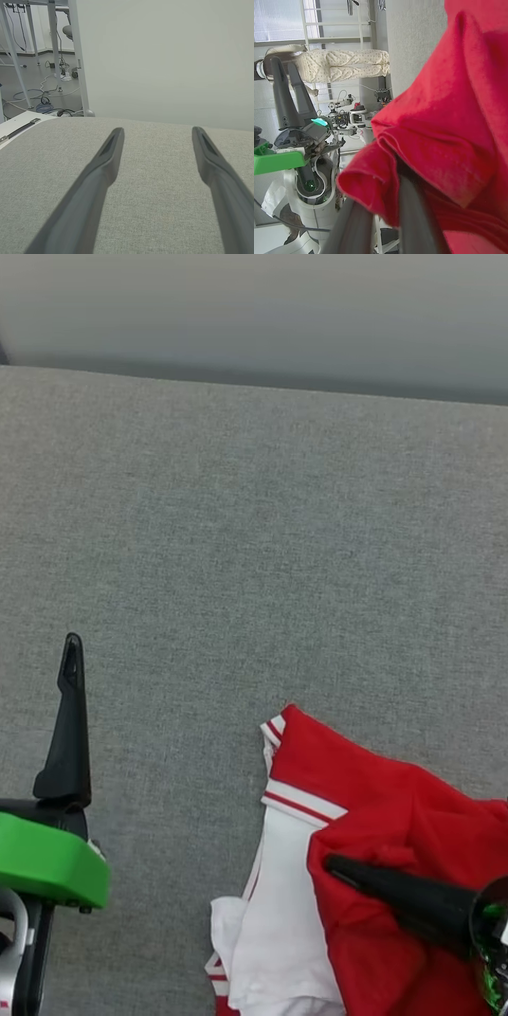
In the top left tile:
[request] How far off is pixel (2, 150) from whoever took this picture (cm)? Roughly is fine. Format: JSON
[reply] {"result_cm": 41}
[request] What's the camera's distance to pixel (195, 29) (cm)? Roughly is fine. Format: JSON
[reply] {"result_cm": 50}
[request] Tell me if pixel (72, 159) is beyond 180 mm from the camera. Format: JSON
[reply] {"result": true}
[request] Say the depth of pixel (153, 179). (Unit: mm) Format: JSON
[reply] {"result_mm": 289}
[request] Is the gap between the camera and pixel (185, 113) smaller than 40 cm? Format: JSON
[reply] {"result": false}
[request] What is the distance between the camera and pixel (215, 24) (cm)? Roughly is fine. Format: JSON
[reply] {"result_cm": 48}
